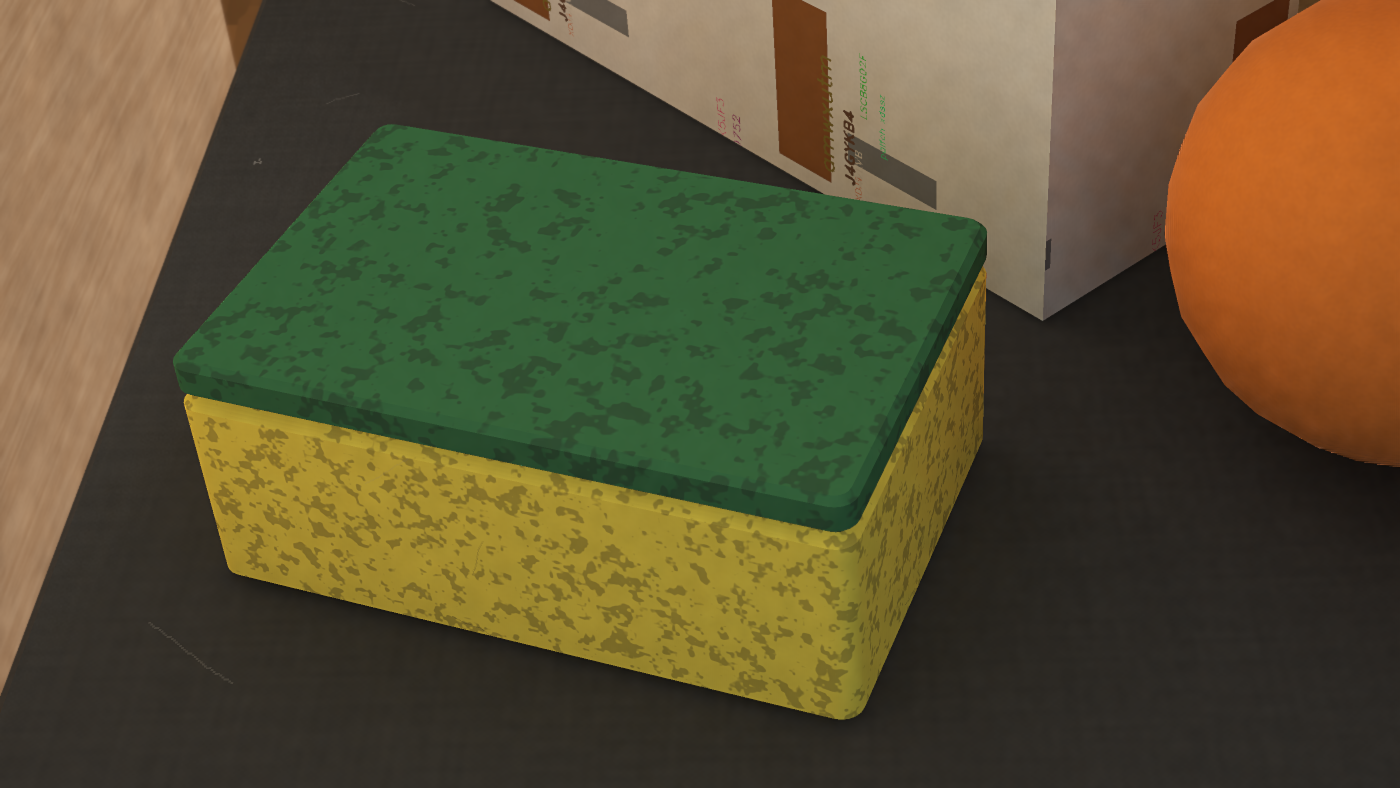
Measured from the camera, the sponge at (600,409) is 28.4 cm away.
The sponge at (600,409) and the spot at pixel (691,23) sit about 13.2 cm from each other.
The depth of the spot at pixel (807,670) is 28.8 cm.
The distance between the lens and the spot at pixel (626,152) is 40.5 cm.
The camera sees the spot at pixel (860,365) at a depth of 28.8 cm.
